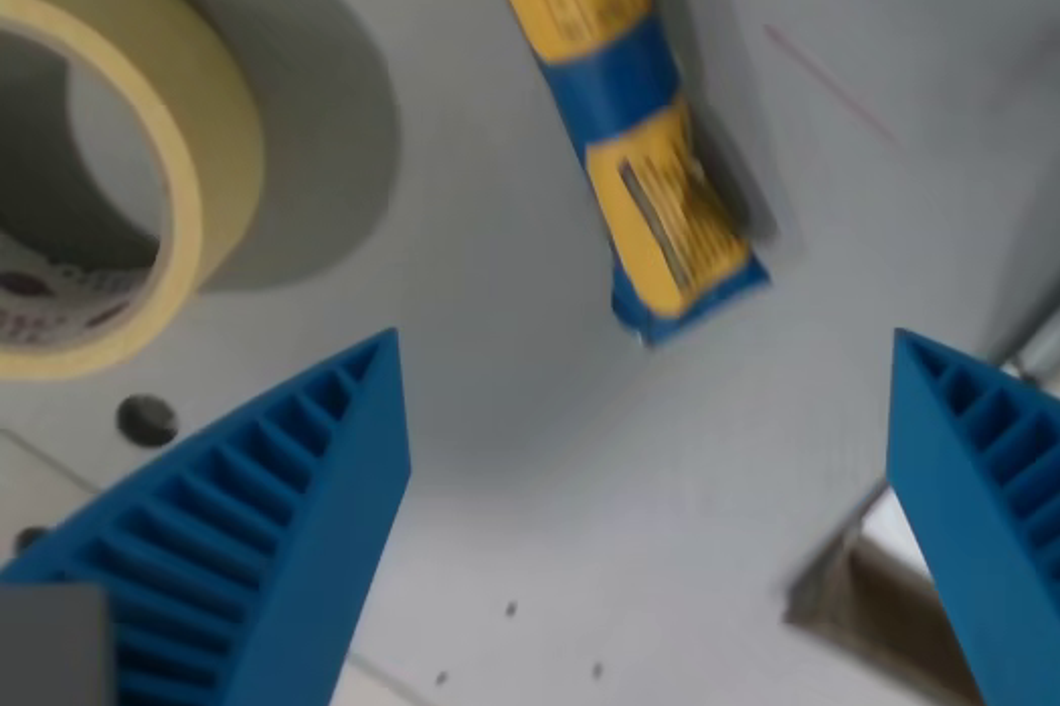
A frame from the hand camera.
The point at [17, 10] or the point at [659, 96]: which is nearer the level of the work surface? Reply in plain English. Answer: It's the point at [659, 96].
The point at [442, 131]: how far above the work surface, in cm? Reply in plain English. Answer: Its height is 0 cm.
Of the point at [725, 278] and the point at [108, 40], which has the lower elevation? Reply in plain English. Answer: The point at [725, 278] is lower.
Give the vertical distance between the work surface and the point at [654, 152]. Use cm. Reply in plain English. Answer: Its height is 3 cm.
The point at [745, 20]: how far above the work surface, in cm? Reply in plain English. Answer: Its height is 0 cm.
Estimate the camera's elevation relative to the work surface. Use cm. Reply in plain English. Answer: It's 32 cm up.
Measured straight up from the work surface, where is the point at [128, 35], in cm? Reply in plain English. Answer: Its height is 4 cm.
